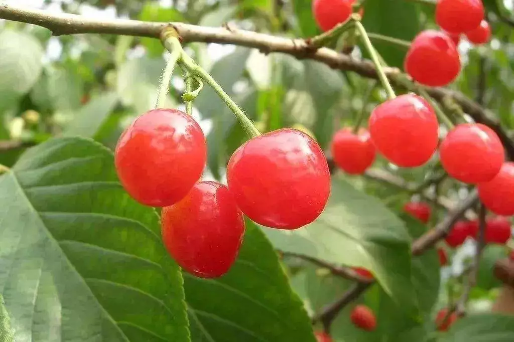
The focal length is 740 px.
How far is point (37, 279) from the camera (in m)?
0.128
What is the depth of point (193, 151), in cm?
10.8
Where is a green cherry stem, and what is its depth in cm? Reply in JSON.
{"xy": [220, 93], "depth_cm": 11.3}
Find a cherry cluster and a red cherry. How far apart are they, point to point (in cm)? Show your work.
Cherry cluster: at (212, 206), depth ≈ 11.7 cm
Red cherry: at (280, 178), depth ≈ 10.9 cm
Gap in the image plane ≈ 1.1 cm
Depth gap = 11.7 - 10.9 = 0.8 cm
Straight-line distance = √(gap in the image plane² + depth gap²) = √(1.1² + 0.8²) = 1.4 cm
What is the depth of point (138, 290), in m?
0.127
